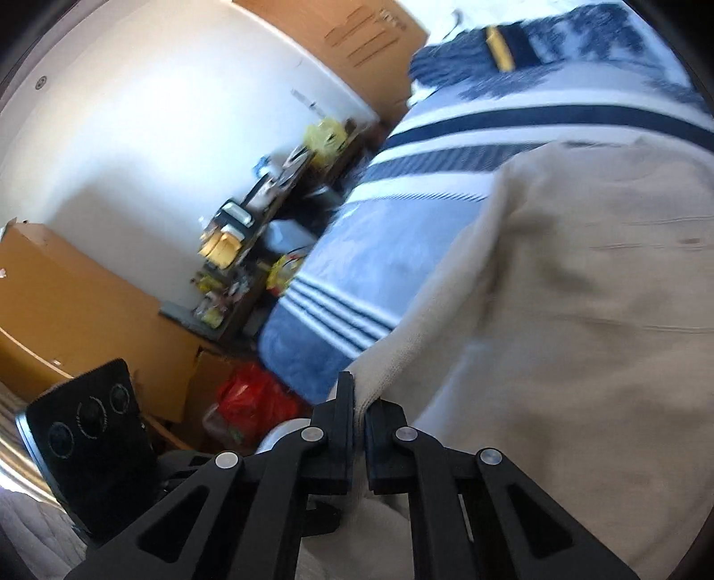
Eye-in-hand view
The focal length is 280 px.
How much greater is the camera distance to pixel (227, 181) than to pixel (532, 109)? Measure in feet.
roughly 4.1 feet
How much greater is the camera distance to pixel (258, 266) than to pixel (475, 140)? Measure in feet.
roughly 3.1 feet
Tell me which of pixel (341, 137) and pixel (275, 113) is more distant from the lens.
pixel (275, 113)
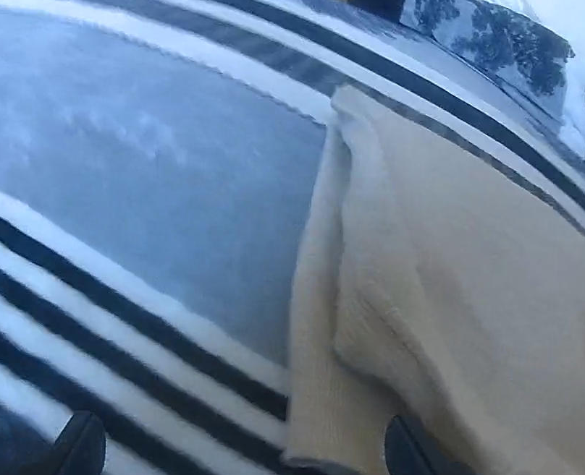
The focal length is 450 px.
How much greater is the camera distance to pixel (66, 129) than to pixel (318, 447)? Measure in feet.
roughly 0.3 feet
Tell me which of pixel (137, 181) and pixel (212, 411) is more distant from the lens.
pixel (137, 181)
